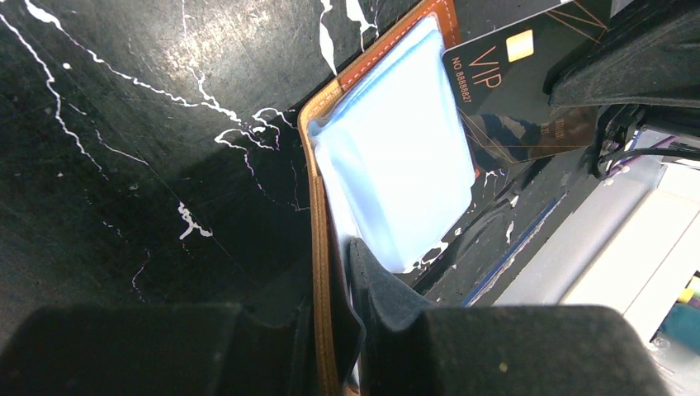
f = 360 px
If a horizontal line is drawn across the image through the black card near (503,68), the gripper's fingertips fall below it.
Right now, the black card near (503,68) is 9.5 cm from the gripper tips.
